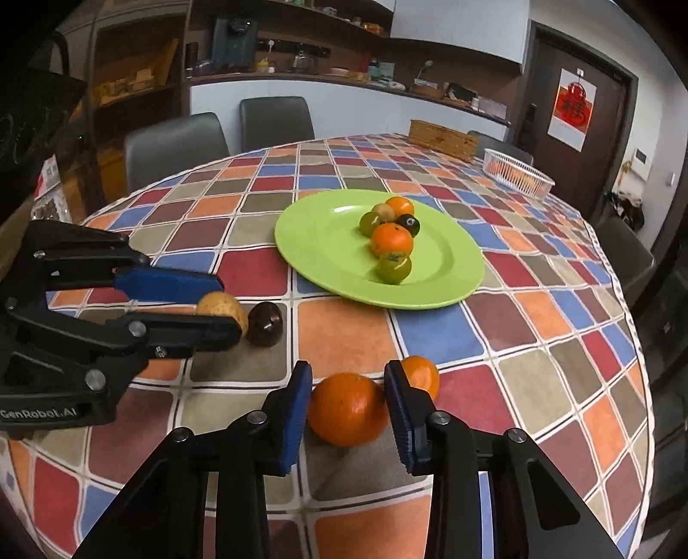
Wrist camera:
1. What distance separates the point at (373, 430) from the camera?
Its depth is about 0.113 meters.
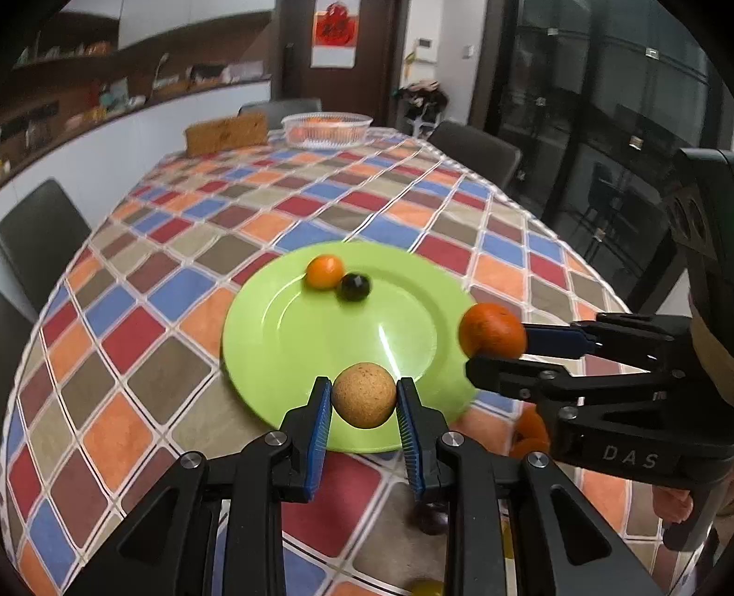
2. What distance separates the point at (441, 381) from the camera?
Its depth is about 0.199 meters.
